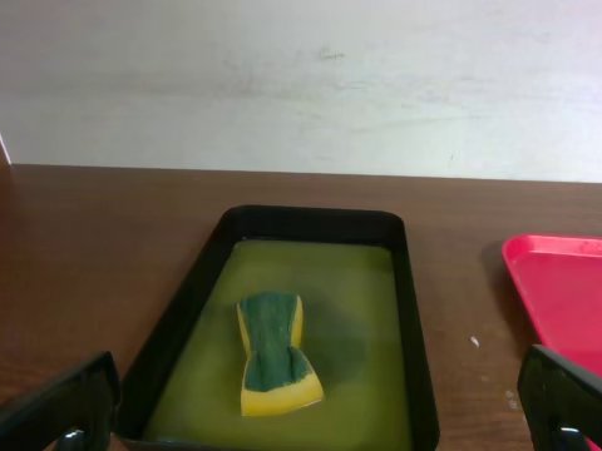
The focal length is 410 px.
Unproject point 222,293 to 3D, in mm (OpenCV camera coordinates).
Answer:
(-71, 63, 378)

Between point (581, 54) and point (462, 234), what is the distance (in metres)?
0.293

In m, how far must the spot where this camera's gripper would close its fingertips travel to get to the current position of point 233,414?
0.205

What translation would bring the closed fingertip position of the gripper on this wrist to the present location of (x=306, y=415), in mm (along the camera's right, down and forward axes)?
(0, 92, 174)

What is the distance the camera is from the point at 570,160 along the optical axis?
1.893 feet

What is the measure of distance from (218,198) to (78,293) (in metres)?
0.220

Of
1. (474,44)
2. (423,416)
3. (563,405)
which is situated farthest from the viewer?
(474,44)

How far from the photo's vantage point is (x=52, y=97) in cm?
61.7

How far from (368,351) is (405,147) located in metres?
0.366

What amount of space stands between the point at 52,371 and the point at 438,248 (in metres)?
0.371

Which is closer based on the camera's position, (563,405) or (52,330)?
(563,405)

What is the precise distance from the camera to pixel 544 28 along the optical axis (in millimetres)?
493

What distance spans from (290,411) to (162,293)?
0.586ft

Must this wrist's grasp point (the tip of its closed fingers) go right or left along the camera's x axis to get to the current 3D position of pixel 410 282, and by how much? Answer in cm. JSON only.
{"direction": "right", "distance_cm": 8.7}

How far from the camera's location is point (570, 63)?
1.674 feet

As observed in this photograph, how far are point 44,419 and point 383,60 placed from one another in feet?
1.807

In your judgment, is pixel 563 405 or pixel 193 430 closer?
pixel 563 405

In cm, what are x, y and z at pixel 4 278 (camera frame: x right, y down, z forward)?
(-29.2, 5.3, 41.3)

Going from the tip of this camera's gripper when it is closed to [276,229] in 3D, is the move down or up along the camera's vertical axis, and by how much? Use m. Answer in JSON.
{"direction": "up", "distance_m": 0.029}

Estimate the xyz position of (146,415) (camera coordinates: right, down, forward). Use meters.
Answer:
(-0.100, 0.123, 0.268)

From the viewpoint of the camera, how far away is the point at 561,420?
0.078 m

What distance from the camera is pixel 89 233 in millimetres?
486

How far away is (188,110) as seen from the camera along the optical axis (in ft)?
1.976

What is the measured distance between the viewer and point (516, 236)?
430mm

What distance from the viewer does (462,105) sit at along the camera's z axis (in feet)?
1.817

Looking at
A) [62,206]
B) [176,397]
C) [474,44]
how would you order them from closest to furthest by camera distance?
[176,397] < [474,44] < [62,206]
